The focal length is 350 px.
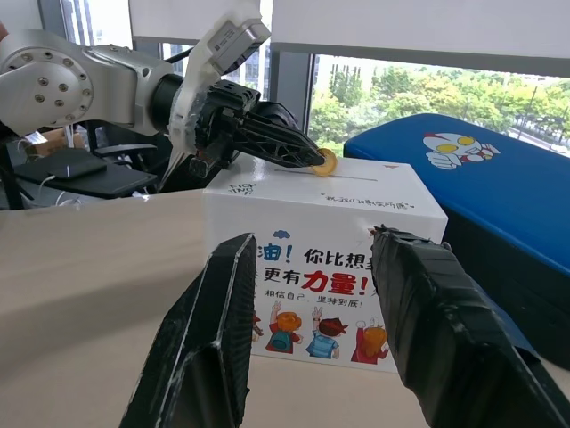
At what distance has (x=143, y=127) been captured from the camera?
0.311 m

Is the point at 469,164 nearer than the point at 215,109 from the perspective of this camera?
No

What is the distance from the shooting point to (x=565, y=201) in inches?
12.68

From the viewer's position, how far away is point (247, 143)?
0.930 ft

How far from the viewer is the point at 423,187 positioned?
0.281m

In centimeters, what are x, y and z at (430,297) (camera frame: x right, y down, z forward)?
(2.9, 1.6, 6.7)

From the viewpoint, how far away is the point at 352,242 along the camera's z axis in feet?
0.800

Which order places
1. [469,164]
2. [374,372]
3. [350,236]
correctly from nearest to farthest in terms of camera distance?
[350,236] → [374,372] → [469,164]

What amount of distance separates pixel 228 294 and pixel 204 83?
9.82 inches

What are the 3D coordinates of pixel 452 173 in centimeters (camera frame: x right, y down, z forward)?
(18.9, -4.4, 37.9)

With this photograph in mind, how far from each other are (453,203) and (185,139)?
0.851 feet

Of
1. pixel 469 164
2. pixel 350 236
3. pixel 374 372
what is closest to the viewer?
pixel 350 236

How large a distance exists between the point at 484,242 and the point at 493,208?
3.5 cm

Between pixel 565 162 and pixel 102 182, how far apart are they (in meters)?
0.958

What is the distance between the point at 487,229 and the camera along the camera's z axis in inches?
12.28

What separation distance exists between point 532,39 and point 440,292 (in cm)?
86.5

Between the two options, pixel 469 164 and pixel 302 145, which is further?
pixel 469 164

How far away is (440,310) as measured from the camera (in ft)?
0.209

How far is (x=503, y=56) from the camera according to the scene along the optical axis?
726 mm

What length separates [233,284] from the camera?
0.236 ft

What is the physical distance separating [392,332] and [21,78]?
0.296 meters

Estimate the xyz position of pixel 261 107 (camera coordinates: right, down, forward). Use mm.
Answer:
(-16, -92, 305)
